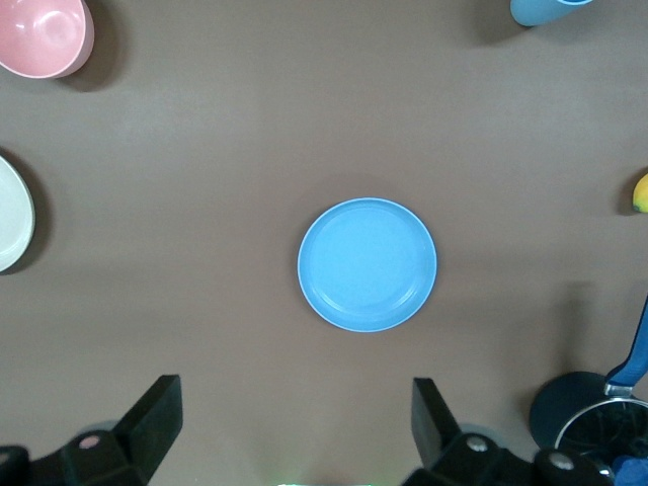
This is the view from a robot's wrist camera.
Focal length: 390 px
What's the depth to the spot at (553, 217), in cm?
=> The depth is 57.1 cm.
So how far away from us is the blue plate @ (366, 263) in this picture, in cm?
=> 58.1 cm or so.
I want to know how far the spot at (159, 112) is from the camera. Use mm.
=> Close to 547 mm.
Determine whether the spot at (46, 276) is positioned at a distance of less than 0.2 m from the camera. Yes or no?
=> no
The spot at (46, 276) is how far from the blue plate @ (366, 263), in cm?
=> That's roughly 49.0 cm.
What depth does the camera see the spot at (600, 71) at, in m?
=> Approximately 0.531 m.
